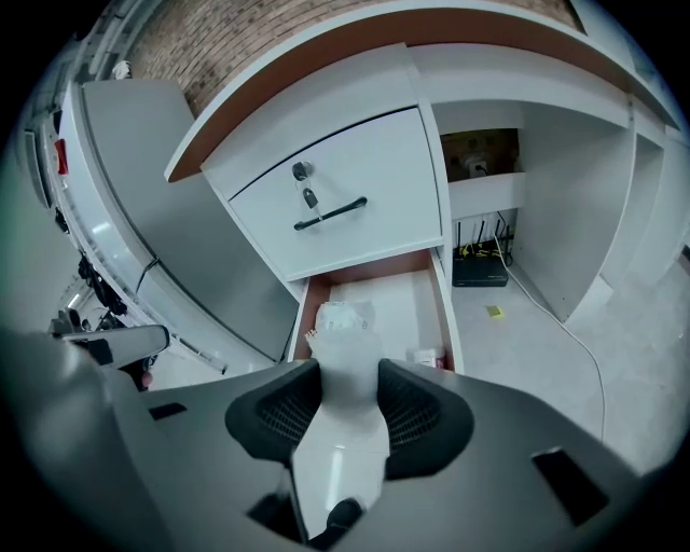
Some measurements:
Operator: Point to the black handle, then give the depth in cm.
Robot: (330, 215), 21.8 centimeters
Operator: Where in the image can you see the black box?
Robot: (480, 266)
